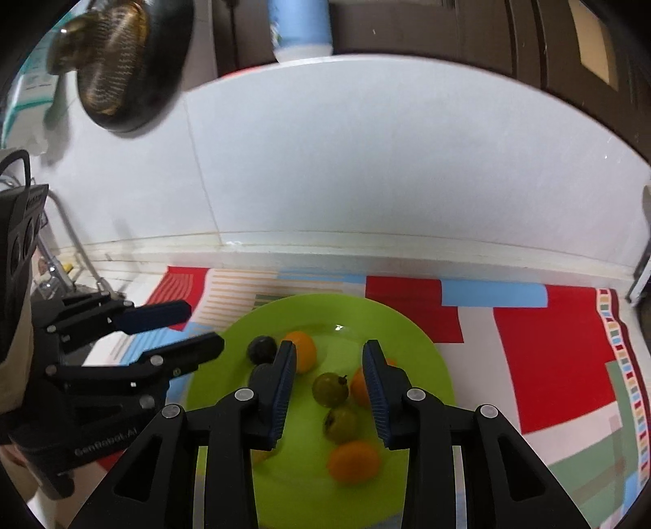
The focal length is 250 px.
Would the spot at pixel (373, 74) be more than 300 mm from the camera in this shot?
No.
What is the distance between the spot at pixel (502, 99) and the spot at pixel (373, 74), measured point to point? (Unit: mm) Reply in plain English.
Close to 121 mm.
Depth reading at the spot at pixel (315, 432)? (Unit: mm) Reply in plain English.
I'd estimate 166 mm.
please estimate depth for the spot at pixel (502, 99)
(Unit: mm) Reply in plain English.
140 mm, roughly.
Checking: how far is the spot at pixel (422, 221) from my camera right now? (Unit: mm) Reply in plain English.
The spot at pixel (422, 221) sits about 245 mm away.
how far between the spot at pixel (240, 383) and the spot at pixel (518, 417)
(Unit: mm) Reply in plain English.
My estimate is 250 mm.
